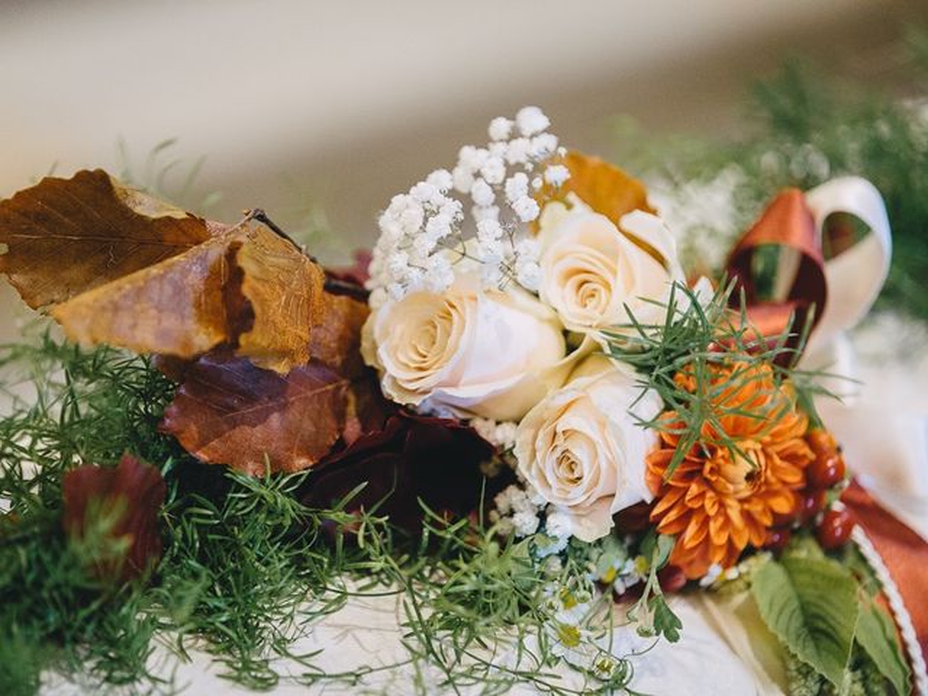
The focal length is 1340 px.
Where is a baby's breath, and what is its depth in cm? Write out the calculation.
Position in the image: (487, 222)
Edge pixels: (371, 302), (557, 139)
Span in the image = sqrt((557 - 371)**2 + (302 - 139)**2) = 247 px
Physical span ~ 7.1 cm
Distance = focal length * physical span / span in the image = 1340 * 7.1 / 247 = 38.5 cm
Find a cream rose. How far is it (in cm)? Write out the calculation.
Position in the image: (467, 351)
Edge pixels: (363, 342), (570, 358)
Span in the image = sqrt((570 - 363)**2 + (358 - 342)**2) = 208 px
Physical span ~ 6.0 cm
Distance = focal length * physical span / span in the image = 1340 * 6.0 / 208 = 38.7 cm
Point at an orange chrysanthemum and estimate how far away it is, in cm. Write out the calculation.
Position in the image: (727, 473)
Edge pixels: (686, 574), (772, 370)
Span in the image = sqrt((772 - 686)**2 + (574 - 370)**2) = 221 px
Physical span ~ 6.4 cm
Distance = focal length * physical span / span in the image = 1340 * 6.4 / 221 = 38.8 cm
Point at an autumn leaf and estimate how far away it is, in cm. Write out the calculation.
Position in the image: (277, 400)
Edge pixels: (167, 432), (367, 371)
Span in the image = sqrt((367 - 167)**2 + (432 - 371)**2) = 209 px
Physical span ~ 5.9 cm
Distance = focal length * physical span / span in the image = 1340 * 5.9 / 209 = 37.8 cm
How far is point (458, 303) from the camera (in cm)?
38.1
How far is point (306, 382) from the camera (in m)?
0.389
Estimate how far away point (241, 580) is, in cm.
37.4
